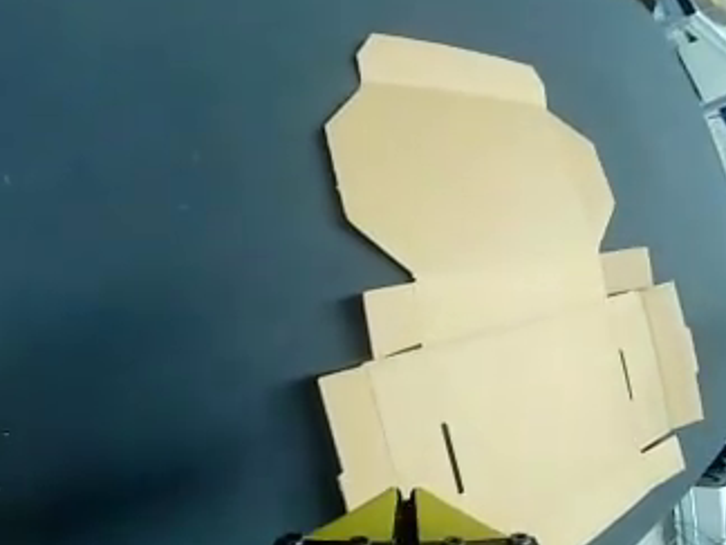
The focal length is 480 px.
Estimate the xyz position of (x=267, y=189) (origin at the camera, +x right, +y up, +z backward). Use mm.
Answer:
(-53, 47, -259)

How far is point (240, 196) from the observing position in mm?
251

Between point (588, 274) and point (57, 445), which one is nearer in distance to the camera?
point (57, 445)

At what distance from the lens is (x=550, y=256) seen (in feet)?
1.120

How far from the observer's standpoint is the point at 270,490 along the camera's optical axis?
0.215 meters

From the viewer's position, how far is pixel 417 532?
8.3cm

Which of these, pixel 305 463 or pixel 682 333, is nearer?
pixel 305 463

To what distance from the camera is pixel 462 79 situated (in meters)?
0.350

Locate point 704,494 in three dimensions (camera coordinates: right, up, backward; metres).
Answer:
(1.246, -0.785, -1.249)

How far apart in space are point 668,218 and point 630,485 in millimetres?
304

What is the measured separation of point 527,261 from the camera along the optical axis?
0.329 m

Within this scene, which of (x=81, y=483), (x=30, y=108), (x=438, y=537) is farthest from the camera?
(x=30, y=108)

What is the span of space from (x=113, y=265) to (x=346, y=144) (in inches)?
6.09

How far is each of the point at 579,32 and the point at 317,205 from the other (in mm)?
433

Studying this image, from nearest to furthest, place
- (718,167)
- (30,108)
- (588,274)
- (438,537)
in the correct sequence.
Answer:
(438,537)
(30,108)
(588,274)
(718,167)

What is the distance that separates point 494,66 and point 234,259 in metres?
0.280

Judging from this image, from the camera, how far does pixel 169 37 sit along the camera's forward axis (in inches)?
10.07

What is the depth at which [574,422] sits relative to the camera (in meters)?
0.313

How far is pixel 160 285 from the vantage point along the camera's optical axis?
220 mm

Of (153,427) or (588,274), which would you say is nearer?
(153,427)

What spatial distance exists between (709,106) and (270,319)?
2.413 metres

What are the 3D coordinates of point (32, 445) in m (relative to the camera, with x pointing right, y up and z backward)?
(-0.159, -0.075, -0.172)

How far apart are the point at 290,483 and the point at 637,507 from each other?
1.028ft
